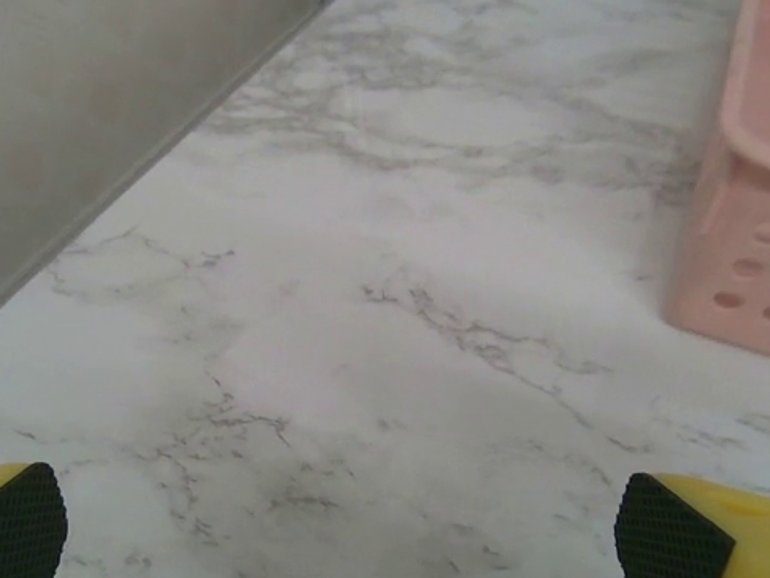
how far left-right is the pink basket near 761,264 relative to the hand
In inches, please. 4.9 right
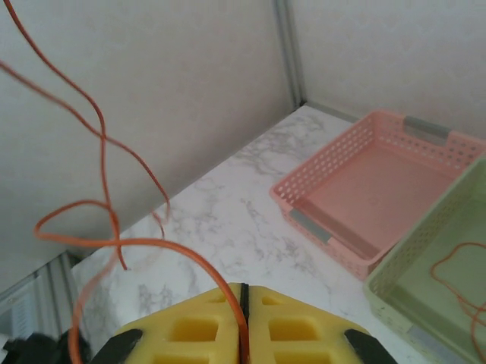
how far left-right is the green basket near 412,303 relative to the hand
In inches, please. 9.0 right
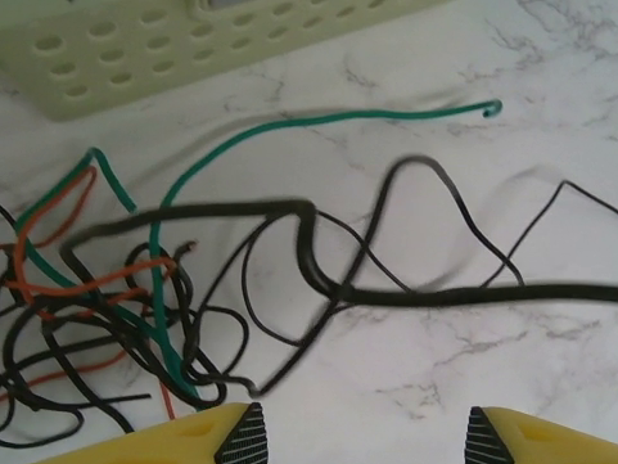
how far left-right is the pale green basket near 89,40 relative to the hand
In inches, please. 3.2 left
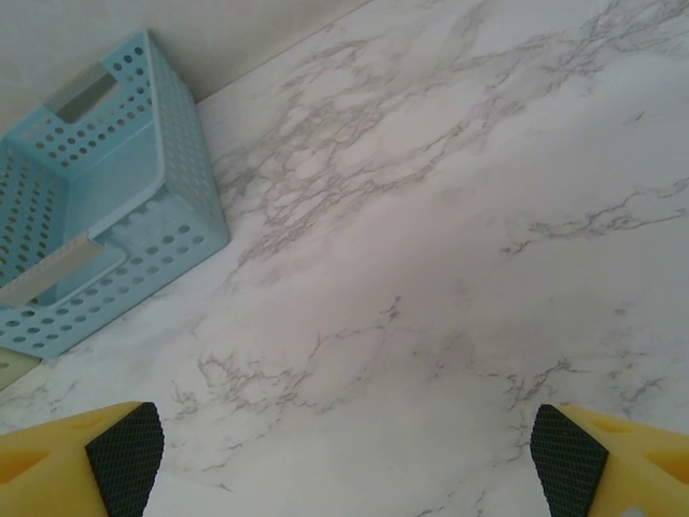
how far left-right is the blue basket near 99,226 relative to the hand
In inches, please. 6.5 left
